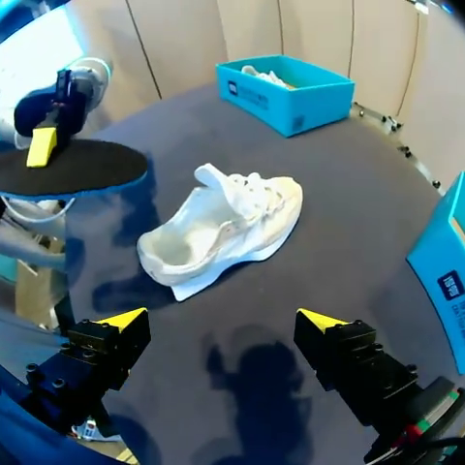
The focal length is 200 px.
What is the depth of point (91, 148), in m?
0.155
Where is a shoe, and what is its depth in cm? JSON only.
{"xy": [260, 217], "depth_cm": 26.4}
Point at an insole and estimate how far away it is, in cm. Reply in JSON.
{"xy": [87, 167], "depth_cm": 13.7}
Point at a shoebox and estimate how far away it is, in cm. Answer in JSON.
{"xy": [320, 97], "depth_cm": 39.1}
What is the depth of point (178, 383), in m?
0.254
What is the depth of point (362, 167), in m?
0.398
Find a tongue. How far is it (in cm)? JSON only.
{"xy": [235, 198], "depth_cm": 21.6}
